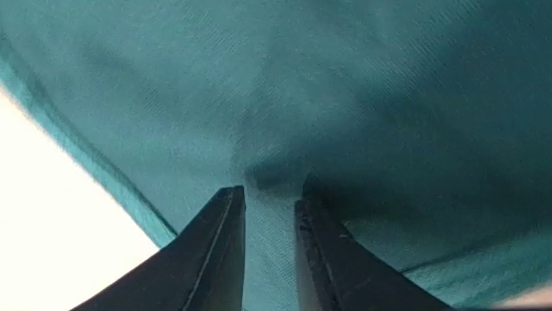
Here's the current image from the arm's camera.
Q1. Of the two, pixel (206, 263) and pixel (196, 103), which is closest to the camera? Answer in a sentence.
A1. Pretty sure it's pixel (206, 263).

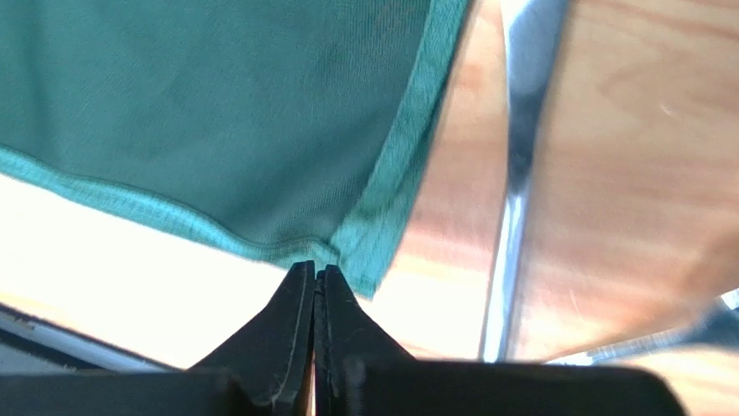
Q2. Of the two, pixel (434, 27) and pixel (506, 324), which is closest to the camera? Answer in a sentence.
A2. Pretty sure it's pixel (434, 27).

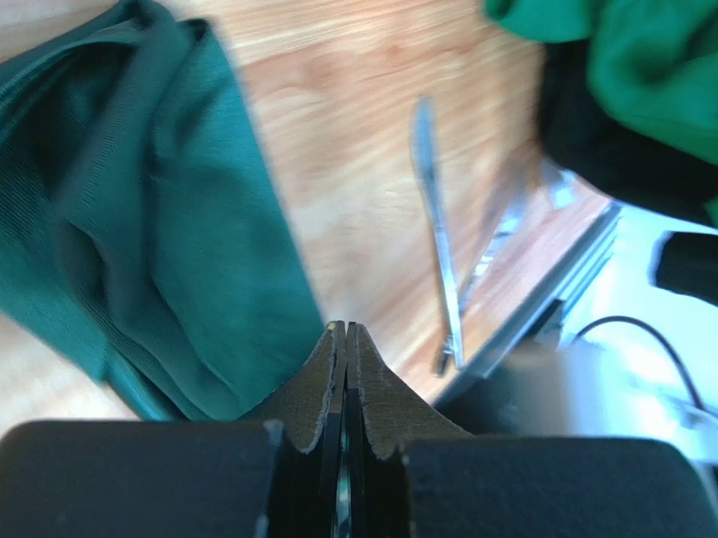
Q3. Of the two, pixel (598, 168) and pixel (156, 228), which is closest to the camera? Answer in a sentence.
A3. Pretty sure it's pixel (156, 228).

